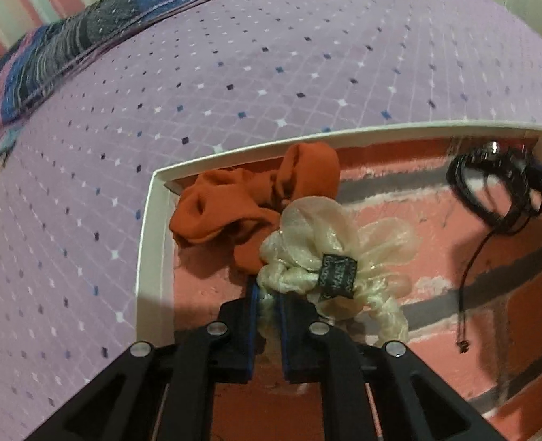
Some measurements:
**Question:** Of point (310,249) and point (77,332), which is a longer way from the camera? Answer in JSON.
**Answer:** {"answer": "point (77,332)"}

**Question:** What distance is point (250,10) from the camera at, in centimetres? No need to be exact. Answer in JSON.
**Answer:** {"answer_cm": 33}

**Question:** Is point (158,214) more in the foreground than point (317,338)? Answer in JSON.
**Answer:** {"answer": false}

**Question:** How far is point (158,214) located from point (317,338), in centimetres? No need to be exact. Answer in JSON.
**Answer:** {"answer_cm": 12}

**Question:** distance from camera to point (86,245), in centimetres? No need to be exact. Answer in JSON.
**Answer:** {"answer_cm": 18}

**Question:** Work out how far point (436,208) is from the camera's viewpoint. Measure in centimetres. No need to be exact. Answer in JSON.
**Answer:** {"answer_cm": 13}

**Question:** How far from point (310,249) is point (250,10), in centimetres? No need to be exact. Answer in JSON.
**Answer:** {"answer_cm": 46}

